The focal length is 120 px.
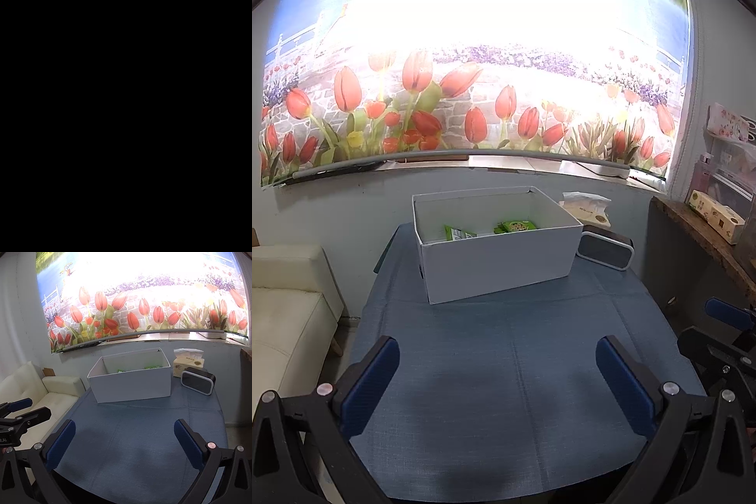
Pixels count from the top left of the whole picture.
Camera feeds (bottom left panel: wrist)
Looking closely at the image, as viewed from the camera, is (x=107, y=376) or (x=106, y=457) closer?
(x=106, y=457)

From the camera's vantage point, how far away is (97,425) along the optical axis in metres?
0.361

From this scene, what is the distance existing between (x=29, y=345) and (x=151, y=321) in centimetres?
138.3

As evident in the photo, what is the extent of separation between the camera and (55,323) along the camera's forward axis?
2.378 feet

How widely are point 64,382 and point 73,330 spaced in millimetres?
506

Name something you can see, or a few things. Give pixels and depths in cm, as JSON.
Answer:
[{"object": "tissue pack", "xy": [187, 365], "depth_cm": 44.1}]

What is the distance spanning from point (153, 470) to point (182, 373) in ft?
1.158

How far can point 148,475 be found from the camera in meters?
0.197

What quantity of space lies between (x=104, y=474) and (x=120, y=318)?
0.696 metres

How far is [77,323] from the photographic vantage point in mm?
695

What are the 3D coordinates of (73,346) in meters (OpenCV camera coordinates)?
(-0.377, -0.236, 0.781)

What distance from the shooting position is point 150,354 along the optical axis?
0.544m

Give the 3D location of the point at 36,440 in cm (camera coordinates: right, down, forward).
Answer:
(-64.3, 43.6, 58.6)

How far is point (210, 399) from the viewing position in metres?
0.346

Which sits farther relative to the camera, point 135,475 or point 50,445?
point 135,475

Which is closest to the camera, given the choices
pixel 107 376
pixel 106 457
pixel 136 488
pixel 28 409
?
pixel 136 488

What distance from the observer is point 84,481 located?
0.197 m

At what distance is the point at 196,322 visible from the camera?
51.3cm
